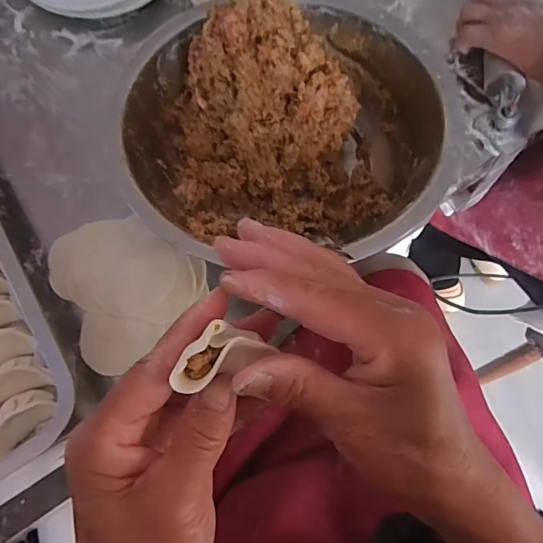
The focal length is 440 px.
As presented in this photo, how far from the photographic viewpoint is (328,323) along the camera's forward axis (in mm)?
183

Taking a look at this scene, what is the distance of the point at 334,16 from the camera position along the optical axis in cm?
41.3

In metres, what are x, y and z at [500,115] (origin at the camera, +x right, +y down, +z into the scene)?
(0.222, -0.151, 0.421)

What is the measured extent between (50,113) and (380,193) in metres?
0.366

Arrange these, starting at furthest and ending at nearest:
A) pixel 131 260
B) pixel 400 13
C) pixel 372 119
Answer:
pixel 400 13
pixel 372 119
pixel 131 260

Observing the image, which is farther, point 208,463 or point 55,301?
point 55,301

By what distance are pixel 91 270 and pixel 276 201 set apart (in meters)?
0.179

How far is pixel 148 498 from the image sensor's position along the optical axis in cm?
17.6

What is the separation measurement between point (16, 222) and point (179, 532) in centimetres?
37.2

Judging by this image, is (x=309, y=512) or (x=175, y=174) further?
(x=175, y=174)

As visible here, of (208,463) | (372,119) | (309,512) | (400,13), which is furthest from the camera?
(400,13)

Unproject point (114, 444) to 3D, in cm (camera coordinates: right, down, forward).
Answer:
(-6.5, 7.2, 18.4)

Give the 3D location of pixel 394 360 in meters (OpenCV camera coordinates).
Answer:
(0.048, 0.035, 0.172)

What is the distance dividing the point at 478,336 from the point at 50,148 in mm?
840

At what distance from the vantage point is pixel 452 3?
0.530m

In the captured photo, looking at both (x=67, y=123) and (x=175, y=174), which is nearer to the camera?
(x=175, y=174)

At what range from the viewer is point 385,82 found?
42.3cm

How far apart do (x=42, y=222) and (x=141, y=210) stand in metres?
0.170

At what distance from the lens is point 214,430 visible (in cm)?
19.5

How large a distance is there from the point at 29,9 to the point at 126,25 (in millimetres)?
125

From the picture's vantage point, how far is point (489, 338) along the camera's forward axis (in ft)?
2.928

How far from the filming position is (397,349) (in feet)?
0.565

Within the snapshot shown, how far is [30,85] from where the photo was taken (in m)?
0.502
